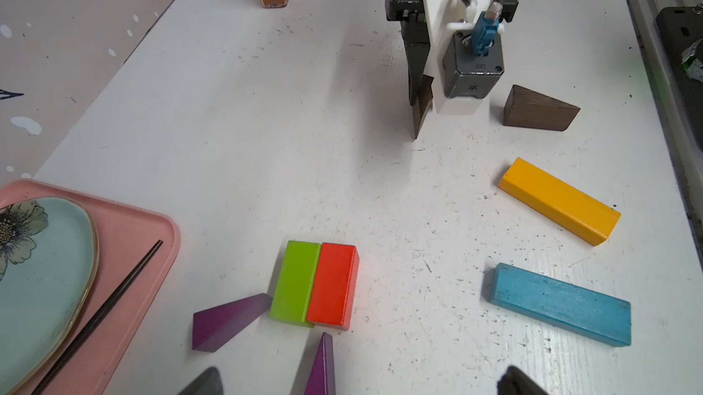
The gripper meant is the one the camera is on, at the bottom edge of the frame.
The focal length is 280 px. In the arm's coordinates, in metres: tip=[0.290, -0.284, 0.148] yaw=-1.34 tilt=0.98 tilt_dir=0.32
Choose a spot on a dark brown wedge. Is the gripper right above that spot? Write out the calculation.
Dark brown wedge: pixel (420, 112)
Where the gripper would land: (385, 381)
Gap right in the image: about 0.050 m
Gap up in the image: about 0.229 m
Image right, in the arm's axes = (cos(yaw), sin(yaw)) = (cos(-1.34), sin(-1.34)) = (0.229, -0.973)
Image up, in the arm's axes = (-sin(yaw), cos(yaw)) = (0.973, 0.229)
Move = gap right * image right + gap up * image up = 0.050 * (0.229, -0.973) + 0.229 * (0.973, 0.229) = (0.234, 0.004) m
Target = tip + move = (0.290, -0.284) + (0.234, 0.004) = (0.524, -0.280) m
Length of the move = sqrt(0.234^2 + 0.004^2) = 0.234 m
Lined up (within 0.02 m)? 0.234 >= 0.02, so no
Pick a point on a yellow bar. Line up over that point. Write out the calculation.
Yellow bar: pixel (560, 201)
Where the gripper would land: (385, 381)
Gap right in the image: about 0.157 m
Gap up in the image: about 0.126 m
Image right, in the arm's axes = (cos(yaw), sin(yaw)) = (cos(-1.34), sin(-1.34)) = (0.229, -0.973)
Image up, in the arm's axes = (-sin(yaw), cos(yaw)) = (0.973, 0.229)
Move = gap right * image right + gap up * image up = 0.157 * (0.229, -0.973) + 0.126 * (0.973, 0.229) = (0.159, -0.124) m
Target = tip + move = (0.290, -0.284) + (0.159, -0.124) = (0.449, -0.408) m
Length of the move = sqrt(0.159^2 + (-0.124)^2) = 0.202 m
Already lined up (within 0.02 m)? 0.202 >= 0.02, so no
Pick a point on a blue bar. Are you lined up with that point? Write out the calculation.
Blue bar: pixel (560, 306)
Where the gripper would land: (385, 381)
Gap right in the image: about 0.132 m
Gap up in the image: about 0.045 m
Image right, in the arm's axes = (cos(yaw), sin(yaw)) = (cos(-1.34), sin(-1.34)) = (0.229, -0.973)
Image up, in the arm's axes = (-sin(yaw), cos(yaw)) = (0.973, 0.229)
Move = gap right * image right + gap up * image up = 0.132 * (0.229, -0.973) + 0.045 * (0.973, 0.229) = (0.074, -0.118) m
Target = tip + move = (0.290, -0.284) + (0.074, -0.118) = (0.364, -0.402) m
Length of the move = sqrt(0.074^2 + (-0.118)^2) = 0.139 m
Lined up (within 0.02 m)? 0.139 >= 0.02, so no
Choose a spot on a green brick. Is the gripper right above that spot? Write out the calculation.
Green brick: pixel (295, 281)
Where the gripper would land: (385, 381)
Gap right in the image: about -0.066 m
Gap up in the image: about 0.067 m
Image right, in the arm's axes = (cos(yaw), sin(yaw)) = (cos(-1.34), sin(-1.34)) = (0.229, -0.973)
Image up, in the arm's axes = (-sin(yaw), cos(yaw)) = (0.973, 0.229)
Move = gap right * image right + gap up * image up = -0.066 * (0.229, -0.973) + 0.067 * (0.973, 0.229) = (0.050, 0.080) m
Target = tip + move = (0.290, -0.284) + (0.050, 0.080) = (0.340, -0.204) m
Length of the move = sqrt(0.050^2 + 0.080^2) = 0.094 m
Lined up (within 0.02 m)? 0.094 >= 0.02, so no
